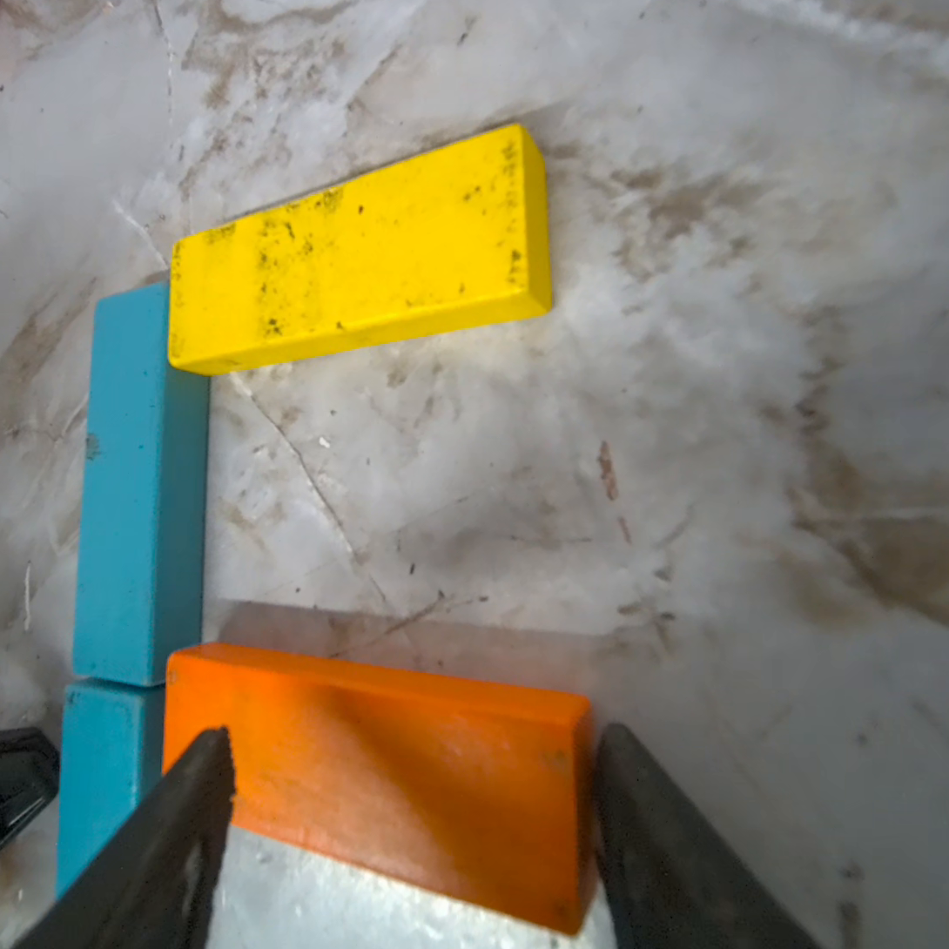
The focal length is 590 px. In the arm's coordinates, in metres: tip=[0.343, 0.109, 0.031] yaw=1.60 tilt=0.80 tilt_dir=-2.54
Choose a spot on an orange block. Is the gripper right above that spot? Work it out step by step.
Orange block: pixel (385, 768)
Where the gripper would land: (424, 757)
Error right in the image ≈ -0.007 m
Error up in the image ≈ -0.003 m
Image right, in the arm's axes = (cos(yaw), sin(yaw)) = (cos(1.60), sin(1.60)) = (-0.029, 1.000)
Image up, in the arm's axes = (-sin(yaw), cos(yaw)) = (-1.000, -0.029)
Move = error right * image right + error up * image up = -0.007 * (-0.029, 1.000) + (-0.003) * (-1.000, -0.029) = (0.003, -0.007) m
Goal = tip + move = (0.343, 0.109) + (0.003, -0.007) = (0.346, 0.102) m
Distance to move = sqrt(0.003^2 + (-0.007)^2) = 0.008 m
Lined up (within 0.02 m)? 0.008 < 0.02, so yes
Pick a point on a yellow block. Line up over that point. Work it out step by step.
Yellow block: pixel (359, 250)
Where the gripper would land: (424, 757)
Error right in the image ≈ -0.013 m
Error up in the image ≈ 0.085 m
Image right, in the arm's axes = (cos(yaw), sin(yaw)) = (cos(1.60), sin(1.60)) = (-0.029, 1.000)
Image up, in the arm's axes = (-sin(yaw), cos(yaw)) = (-1.000, -0.029)
Move = error right * image right + error up * image up = -0.013 * (-0.029, 1.000) + 0.085 * (-1.000, -0.029) = (-0.085, -0.015) m
Goal = tip + move = (0.343, 0.109) + (-0.085, -0.015) = (0.258, 0.094) m
Distance to move = sqrt((-0.085)^2 + (-0.015)^2) = 0.086 m
Lined up to begin with (within 0.02 m)? 0.086 >= 0.02, so no
